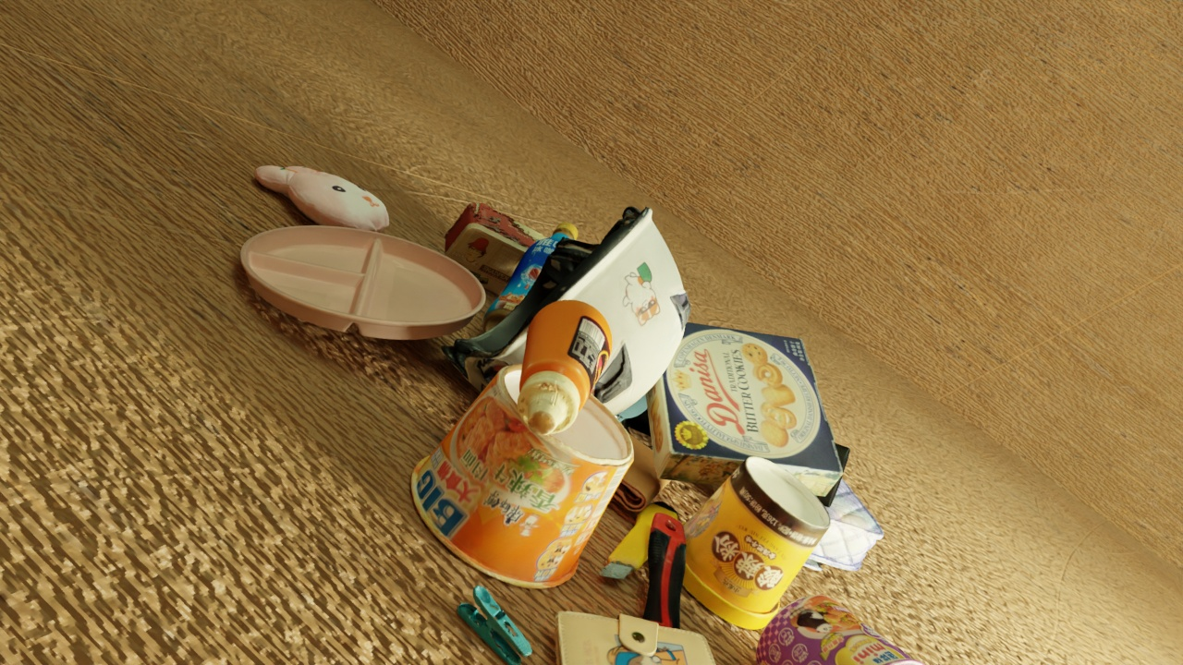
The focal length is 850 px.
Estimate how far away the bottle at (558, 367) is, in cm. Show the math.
Opposite edges: (577, 300), (552, 434)
Actual span parallel to the image plane ≈ 9.7 cm
Span in pixels = √((577 − 552)² + (434 − 300)²) = 136 px
Depth = focal length × actual span / span in pixels = 850 × 9.7 / 136 = 60.6 cm
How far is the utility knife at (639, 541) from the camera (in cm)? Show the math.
Opposite edges: (666, 505), (611, 578)
Actual span parallel to the image plane ≈ 8.2 cm
Span in pixels = √((666 − 611)² + (578 − 505)²) = 91 px
Depth = focal length × actual span / span in pixels = 850 × 8.2 / 91 = 76.6 cm
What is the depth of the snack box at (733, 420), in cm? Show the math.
Opposite edges: (647, 411), (825, 413)
Actual span parallel to the image plane ≈ 18.3 cm
Span in pixels = √((825 − 647)² + (413 − 411)²) = 178 px
Depth = focal length × actual span / span in pixels = 850 × 18.3 / 178 = 87.4 cm
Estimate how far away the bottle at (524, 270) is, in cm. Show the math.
Opposite edges: (573, 224), (483, 326)
Actual span parallel to the image plane ≈ 16.4 cm
Span in pixels = √((573 − 483)² + (326 − 224)²) = 136 px
Depth = focal length × actual span / span in pixels = 850 × 16.4 / 136 = 102.5 cm
